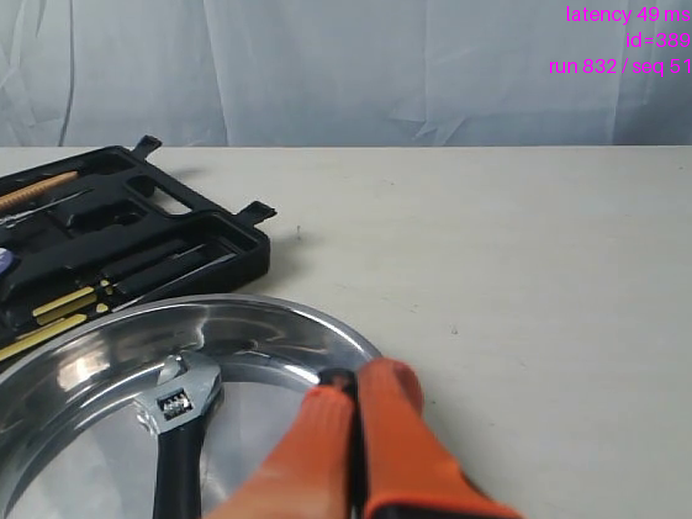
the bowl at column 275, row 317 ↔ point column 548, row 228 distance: 27.0 cm
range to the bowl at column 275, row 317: 38.4 cm
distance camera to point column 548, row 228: 52.6 cm
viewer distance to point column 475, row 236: 52.1 cm
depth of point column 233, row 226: 49.3 cm
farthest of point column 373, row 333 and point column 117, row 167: point column 117, row 167
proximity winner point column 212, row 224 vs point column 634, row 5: point column 212, row 224
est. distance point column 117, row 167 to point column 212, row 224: 16.0 cm
